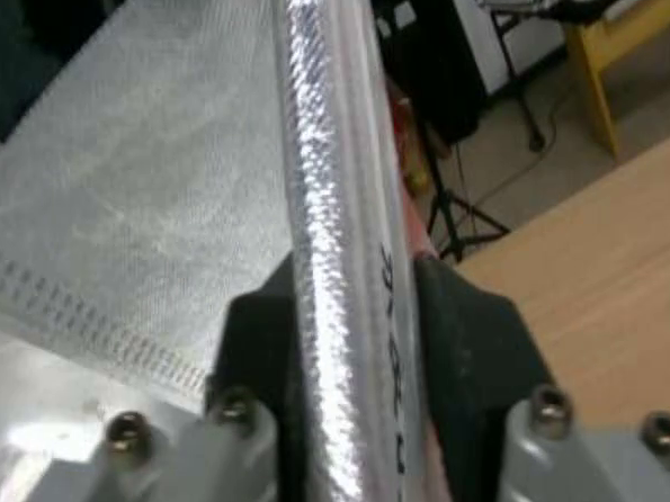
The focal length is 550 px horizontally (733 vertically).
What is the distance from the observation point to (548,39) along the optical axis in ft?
8.378

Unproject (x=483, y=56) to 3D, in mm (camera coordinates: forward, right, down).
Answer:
(2617, 693, -686)

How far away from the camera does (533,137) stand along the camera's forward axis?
226.0 cm

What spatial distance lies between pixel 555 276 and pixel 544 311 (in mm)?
37

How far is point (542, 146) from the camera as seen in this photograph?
2211mm

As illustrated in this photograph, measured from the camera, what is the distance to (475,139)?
2.581m

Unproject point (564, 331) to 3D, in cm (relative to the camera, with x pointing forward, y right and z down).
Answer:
(51.3, 21.2, 5.6)

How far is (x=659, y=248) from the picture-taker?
0.507 meters

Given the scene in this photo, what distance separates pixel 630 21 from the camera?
1.720m

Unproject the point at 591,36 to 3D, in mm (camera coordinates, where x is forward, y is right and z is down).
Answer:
(1736, 795, -500)

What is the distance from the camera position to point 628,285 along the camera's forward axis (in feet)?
1.646

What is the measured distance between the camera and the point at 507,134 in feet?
7.984

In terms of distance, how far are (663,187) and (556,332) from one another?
0.532 ft

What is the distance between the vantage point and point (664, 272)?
48.7 centimetres
